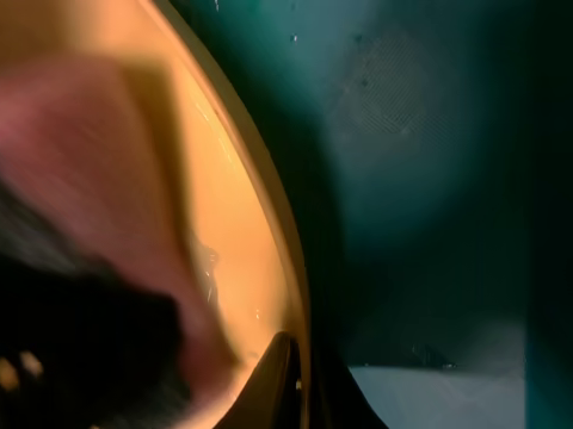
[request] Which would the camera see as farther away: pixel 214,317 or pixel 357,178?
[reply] Pixel 214,317.
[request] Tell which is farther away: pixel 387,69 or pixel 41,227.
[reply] Pixel 41,227.
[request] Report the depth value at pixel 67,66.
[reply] 9.0 centimetres.
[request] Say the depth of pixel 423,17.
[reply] 6.2 centimetres.
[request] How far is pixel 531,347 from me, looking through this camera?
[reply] 7.3 centimetres.
